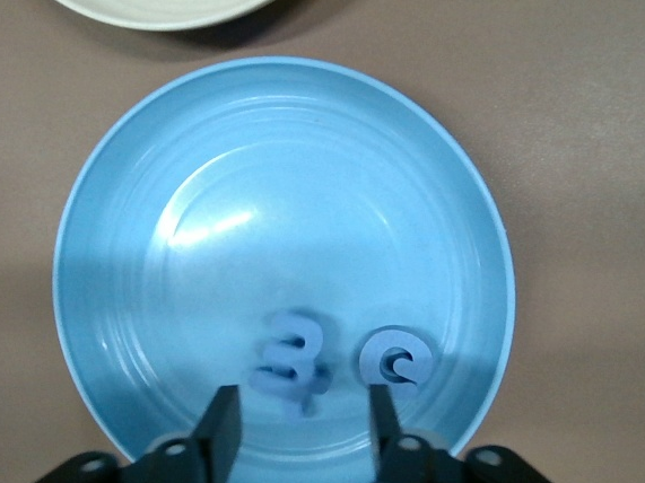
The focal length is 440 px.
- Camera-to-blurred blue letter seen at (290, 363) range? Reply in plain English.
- The picture puts the blurred blue letter seen at (290, 363) at a depth of 199 millimeters.
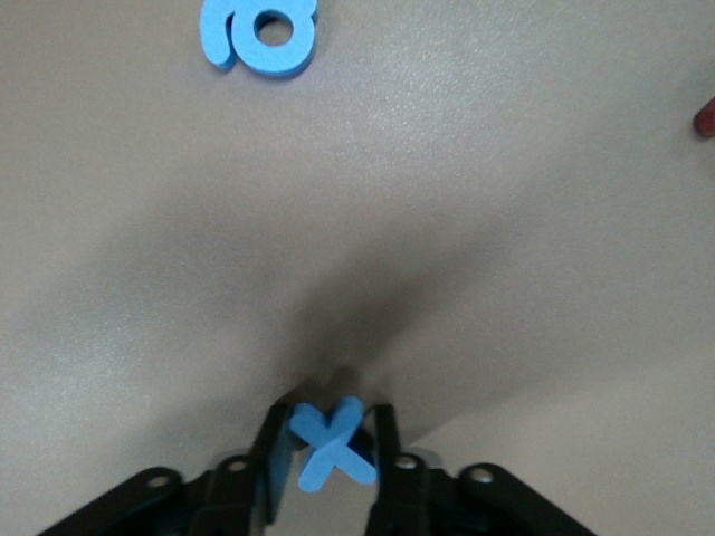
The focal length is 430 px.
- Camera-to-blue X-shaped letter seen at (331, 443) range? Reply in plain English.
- The picture puts the blue X-shaped letter seen at (331, 443) at a depth of 142 millimeters.
